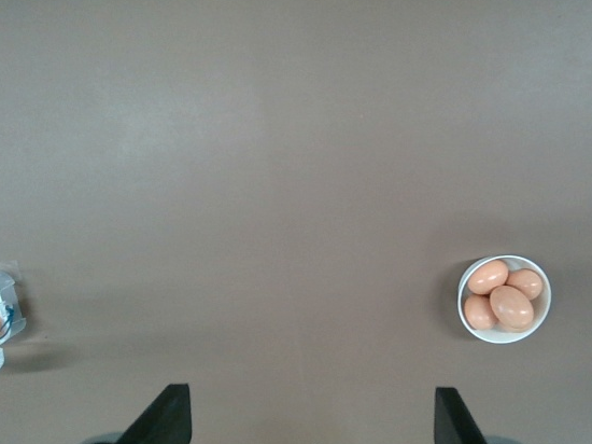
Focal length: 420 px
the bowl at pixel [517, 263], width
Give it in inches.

about 4.5 in

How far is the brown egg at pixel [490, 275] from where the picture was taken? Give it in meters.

about 0.530 m

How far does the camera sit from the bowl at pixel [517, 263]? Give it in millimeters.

about 546 mm

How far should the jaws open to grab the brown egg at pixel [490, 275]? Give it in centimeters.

about 3.3 cm

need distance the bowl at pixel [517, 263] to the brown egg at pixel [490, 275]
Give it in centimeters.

about 4.7 cm

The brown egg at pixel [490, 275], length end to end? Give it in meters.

about 0.057 m

